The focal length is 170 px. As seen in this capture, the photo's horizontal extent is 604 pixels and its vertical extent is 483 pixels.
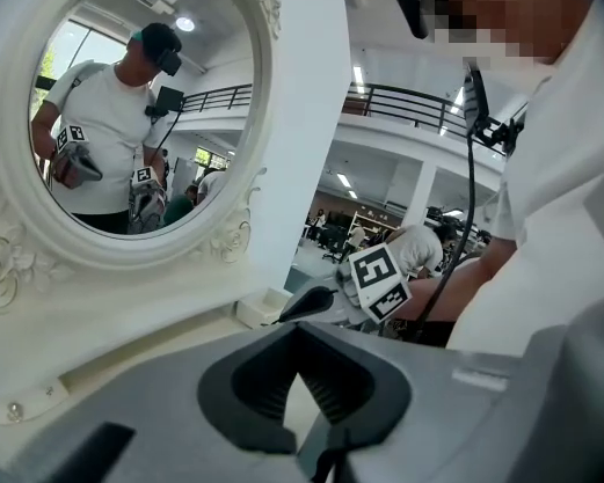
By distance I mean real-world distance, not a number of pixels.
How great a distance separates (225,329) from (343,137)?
3219 mm

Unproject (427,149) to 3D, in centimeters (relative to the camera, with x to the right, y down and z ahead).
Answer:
(195.5, -140.7, 223.6)

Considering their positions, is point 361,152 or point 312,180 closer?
point 312,180

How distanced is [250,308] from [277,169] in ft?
1.472

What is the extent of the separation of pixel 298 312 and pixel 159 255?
0.294 m

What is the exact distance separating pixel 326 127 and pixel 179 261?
0.922 metres

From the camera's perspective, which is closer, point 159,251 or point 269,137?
point 159,251

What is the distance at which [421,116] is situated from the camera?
2.477m

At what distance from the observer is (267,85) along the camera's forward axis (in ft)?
1.195

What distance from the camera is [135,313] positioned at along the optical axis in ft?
0.708

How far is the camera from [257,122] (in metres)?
0.404

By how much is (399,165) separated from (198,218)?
11.447 feet

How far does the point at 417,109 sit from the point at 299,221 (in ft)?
11.430

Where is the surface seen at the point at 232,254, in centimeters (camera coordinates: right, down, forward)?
(-21.1, 3.9, 50.6)

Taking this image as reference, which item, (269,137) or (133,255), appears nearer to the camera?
(133,255)

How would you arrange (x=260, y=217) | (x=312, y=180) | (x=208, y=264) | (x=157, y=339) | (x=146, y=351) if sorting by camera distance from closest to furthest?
(x=146, y=351) < (x=157, y=339) < (x=208, y=264) < (x=260, y=217) < (x=312, y=180)

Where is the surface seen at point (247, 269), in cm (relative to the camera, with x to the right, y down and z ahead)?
(-18.2, 9.4, 56.5)

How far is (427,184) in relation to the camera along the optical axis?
7.371 feet

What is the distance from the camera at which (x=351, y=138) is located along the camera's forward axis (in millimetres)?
2676

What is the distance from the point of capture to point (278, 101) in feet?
1.374

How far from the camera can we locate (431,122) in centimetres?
241.6

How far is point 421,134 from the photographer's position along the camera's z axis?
7.285 ft

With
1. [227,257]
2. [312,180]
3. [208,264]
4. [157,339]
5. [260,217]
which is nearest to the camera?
[157,339]
